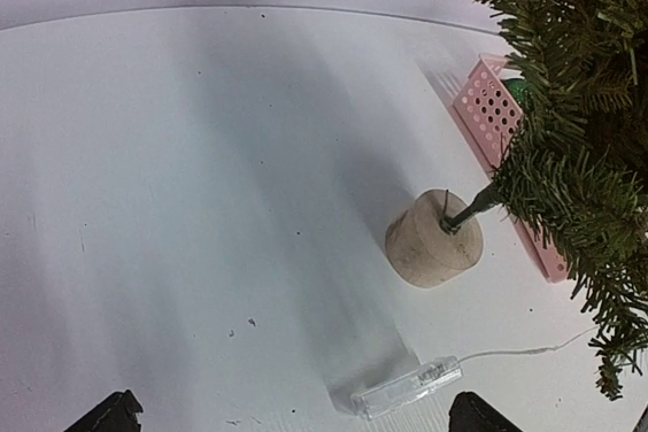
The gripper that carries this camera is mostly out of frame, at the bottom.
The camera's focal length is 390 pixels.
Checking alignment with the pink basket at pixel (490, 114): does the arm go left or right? right
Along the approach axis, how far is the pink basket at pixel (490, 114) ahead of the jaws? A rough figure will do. About 37 cm.
